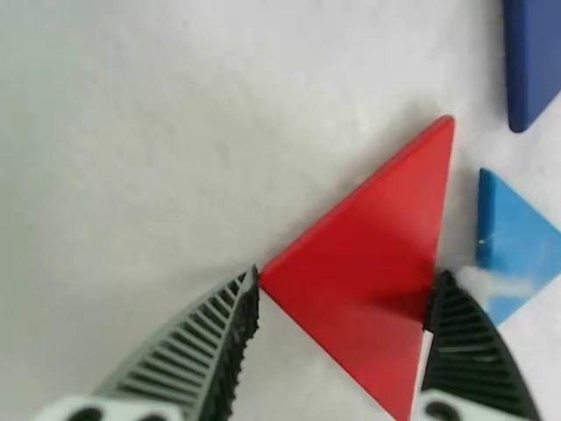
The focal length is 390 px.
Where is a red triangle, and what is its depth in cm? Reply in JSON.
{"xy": [368, 281], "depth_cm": 11.4}
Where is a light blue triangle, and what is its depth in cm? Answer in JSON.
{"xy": [508, 238], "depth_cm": 10.7}
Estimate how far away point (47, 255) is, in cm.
12.5
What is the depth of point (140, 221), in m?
0.119
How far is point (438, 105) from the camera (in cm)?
10.4
